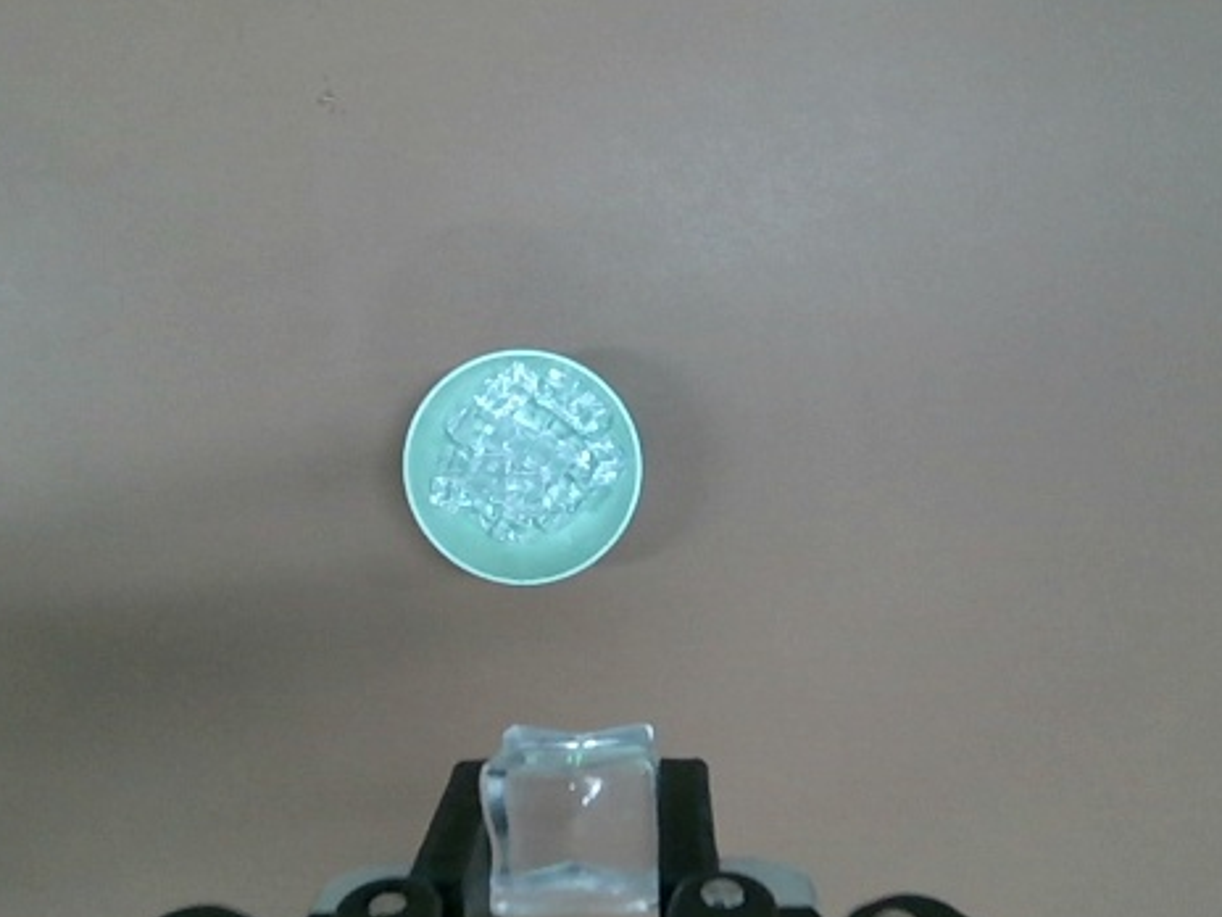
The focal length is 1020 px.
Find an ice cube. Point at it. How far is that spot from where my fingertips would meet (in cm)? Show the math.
Where the fingertips would meet: pixel (578, 815), depth ≈ 16.4 cm
Ice cube: pixel (572, 818), depth ≈ 14.4 cm
Ahead = object depth - fingertip depth = 14.4 - 16.4 = -2.0 cm
Right of the fingertips ≈ 0.0 cm
Down from the fingertips ≈ -0.7 cm
Distance = √(ahead² + right² + down²) = √((-2.0)² + 0.0² + (-0.7)²) = 2.1 cm
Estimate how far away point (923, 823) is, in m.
0.667
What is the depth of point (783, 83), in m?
0.598
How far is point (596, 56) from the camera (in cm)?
59.3
